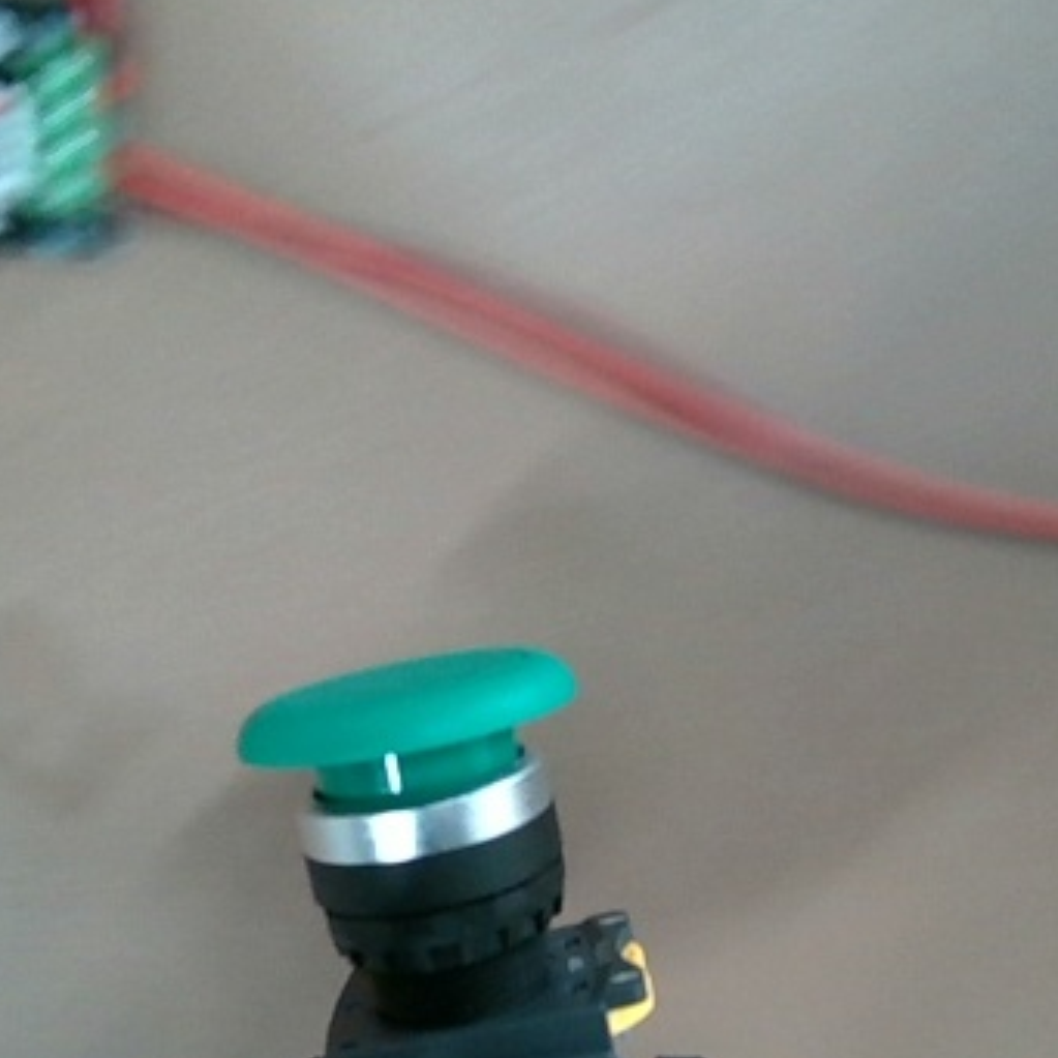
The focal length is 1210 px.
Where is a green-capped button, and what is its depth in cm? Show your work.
Pixel: (411, 733)
Edge pixels: (255, 764), (565, 702)
Span in pixels = sqrt((565 - 255)**2 + (764 - 702)**2) = 316 px
Physical span ~ 3.5 cm
Distance from the camera = focal length * physical span / span in pixels = 1210 * 3.5 / 316 = 13.4 cm
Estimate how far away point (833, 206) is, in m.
0.20
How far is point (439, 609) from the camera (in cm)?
19.4
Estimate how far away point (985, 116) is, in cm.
19.9
